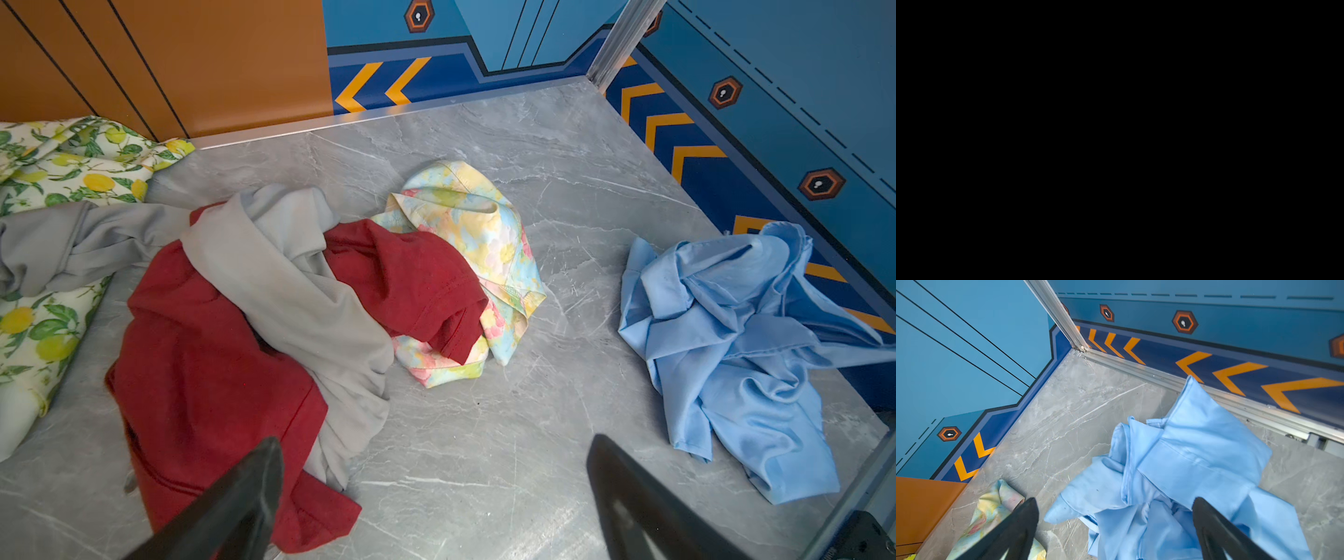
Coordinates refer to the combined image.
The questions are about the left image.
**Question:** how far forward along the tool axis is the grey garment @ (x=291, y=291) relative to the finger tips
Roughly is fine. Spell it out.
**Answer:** Six inches.

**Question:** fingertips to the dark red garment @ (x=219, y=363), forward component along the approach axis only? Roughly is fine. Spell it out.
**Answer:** Four inches.

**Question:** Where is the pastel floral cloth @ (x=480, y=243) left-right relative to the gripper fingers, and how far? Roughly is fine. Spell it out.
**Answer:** Two inches to the right.

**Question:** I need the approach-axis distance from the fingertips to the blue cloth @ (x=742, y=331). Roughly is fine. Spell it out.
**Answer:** Nine inches.

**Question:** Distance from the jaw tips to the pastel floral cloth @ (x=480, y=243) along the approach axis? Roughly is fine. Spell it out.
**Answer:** Nine inches.

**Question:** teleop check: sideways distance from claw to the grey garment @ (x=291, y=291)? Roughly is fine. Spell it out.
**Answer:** Four inches to the left.

